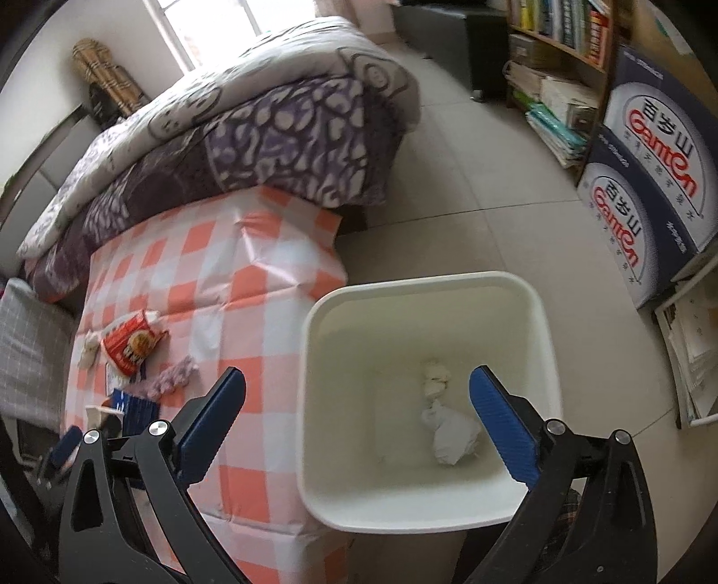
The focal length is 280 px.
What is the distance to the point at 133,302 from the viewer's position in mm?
343

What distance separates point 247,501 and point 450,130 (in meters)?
1.02

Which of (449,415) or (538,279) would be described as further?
(538,279)

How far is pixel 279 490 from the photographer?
0.20m

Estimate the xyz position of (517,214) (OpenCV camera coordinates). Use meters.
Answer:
(0.381, -0.194, 0.572)

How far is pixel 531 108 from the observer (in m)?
0.57

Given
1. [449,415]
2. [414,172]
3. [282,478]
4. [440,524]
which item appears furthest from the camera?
[414,172]

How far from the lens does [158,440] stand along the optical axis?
0.06m

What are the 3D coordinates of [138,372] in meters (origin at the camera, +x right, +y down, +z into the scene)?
(-0.303, 0.107, 0.279)

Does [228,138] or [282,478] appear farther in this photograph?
[228,138]

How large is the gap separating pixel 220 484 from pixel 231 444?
5.2cm

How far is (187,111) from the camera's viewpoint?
38.0 cm

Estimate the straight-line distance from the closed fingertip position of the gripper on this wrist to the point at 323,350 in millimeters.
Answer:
151

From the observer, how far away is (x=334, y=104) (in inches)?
13.95

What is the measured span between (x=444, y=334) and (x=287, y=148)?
354 millimetres

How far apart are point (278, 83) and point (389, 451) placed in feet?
2.08

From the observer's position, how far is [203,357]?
0.27 meters

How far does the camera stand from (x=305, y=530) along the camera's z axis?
0.588 feet

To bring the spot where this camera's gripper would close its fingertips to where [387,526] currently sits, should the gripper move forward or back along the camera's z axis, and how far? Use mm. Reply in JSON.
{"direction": "forward", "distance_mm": 35}

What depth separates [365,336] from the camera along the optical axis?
1.076ft

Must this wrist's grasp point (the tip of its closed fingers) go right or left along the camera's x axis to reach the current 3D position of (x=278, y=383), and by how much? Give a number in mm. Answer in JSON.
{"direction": "left", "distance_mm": 76}

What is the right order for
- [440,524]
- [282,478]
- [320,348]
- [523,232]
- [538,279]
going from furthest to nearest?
[523,232] → [538,279] → [320,348] → [282,478] → [440,524]

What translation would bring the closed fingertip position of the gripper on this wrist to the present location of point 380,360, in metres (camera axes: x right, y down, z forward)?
(0.030, 0.062, 0.279)

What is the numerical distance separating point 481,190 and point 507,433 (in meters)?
0.69

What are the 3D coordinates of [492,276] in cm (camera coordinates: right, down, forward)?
(12.4, -1.6, 23.8)

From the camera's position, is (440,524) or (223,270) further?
(223,270)

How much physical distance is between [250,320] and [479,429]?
0.36 m
